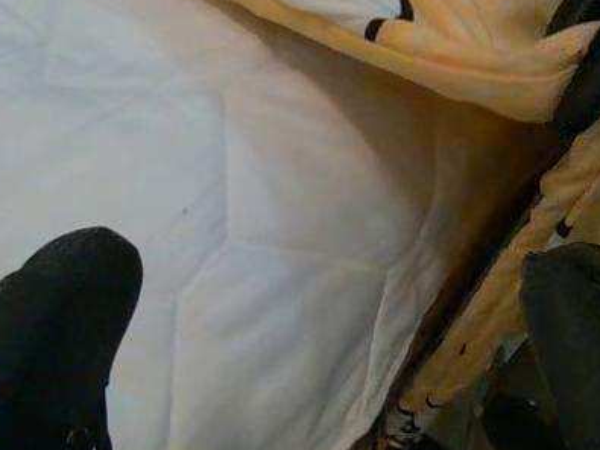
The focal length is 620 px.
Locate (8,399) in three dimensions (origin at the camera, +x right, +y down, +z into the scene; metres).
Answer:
(-0.029, 0.018, 0.061)

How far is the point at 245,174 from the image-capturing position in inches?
10.80

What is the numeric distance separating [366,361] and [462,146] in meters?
0.118

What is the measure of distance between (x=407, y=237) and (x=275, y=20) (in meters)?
0.122

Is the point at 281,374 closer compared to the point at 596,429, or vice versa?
the point at 596,429

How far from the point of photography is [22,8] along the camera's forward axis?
0.317 metres

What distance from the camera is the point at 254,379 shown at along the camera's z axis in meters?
0.249

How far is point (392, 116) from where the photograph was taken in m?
0.304

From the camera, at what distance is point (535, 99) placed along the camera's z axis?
220 millimetres

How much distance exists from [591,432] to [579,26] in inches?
6.77

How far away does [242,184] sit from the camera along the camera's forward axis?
0.892 ft

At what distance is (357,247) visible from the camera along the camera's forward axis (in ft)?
0.924

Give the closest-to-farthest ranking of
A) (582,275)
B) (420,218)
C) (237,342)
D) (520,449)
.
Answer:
1. (582,275)
2. (237,342)
3. (420,218)
4. (520,449)

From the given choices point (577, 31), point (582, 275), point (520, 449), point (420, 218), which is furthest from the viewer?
point (520, 449)

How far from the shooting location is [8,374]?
0.205 feet

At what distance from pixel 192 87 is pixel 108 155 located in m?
0.053

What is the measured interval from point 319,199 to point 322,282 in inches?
1.45

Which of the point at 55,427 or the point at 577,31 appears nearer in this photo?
the point at 55,427

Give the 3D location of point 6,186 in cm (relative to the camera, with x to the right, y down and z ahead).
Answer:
(-12.5, -1.6, 25.9)

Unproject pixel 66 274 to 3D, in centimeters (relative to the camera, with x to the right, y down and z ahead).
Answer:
(-3.1, 0.7, 8.0)

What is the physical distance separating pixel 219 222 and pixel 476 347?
7.18 inches

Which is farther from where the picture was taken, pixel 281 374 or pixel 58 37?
pixel 58 37

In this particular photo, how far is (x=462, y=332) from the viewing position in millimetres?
356
